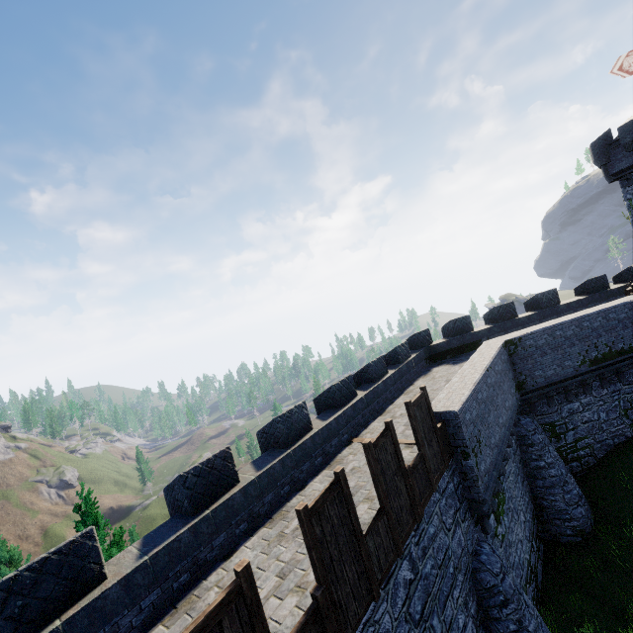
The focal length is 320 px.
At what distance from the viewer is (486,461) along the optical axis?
938cm

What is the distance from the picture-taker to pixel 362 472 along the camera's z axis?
8859 mm

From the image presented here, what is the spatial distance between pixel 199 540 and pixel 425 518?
16.2 ft

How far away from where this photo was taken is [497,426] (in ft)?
36.2

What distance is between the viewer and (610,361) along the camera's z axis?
600 inches

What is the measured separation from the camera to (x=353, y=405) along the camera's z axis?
1180cm

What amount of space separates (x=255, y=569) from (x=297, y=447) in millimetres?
3243

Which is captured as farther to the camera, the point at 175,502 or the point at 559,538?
the point at 559,538

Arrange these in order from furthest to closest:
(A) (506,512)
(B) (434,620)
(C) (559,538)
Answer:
1. (C) (559,538)
2. (A) (506,512)
3. (B) (434,620)

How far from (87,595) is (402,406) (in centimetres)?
1077

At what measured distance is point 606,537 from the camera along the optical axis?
1272 centimetres

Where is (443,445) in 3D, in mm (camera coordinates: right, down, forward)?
(3398, 3450, 8461)

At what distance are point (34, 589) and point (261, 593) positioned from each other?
11.8ft

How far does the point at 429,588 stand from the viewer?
21.5ft

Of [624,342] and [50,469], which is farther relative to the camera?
[50,469]

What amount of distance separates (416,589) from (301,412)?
16.8 ft

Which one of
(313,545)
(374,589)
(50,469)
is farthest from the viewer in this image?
(50,469)

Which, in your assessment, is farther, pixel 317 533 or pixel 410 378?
pixel 410 378

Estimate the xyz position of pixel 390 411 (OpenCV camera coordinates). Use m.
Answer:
(2.98, 3.86, 12.80)

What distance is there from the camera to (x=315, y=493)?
8508 mm

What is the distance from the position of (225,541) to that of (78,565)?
2.75 meters

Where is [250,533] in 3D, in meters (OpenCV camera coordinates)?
(-1.57, 5.17, 7.54)

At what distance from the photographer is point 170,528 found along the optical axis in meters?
6.76
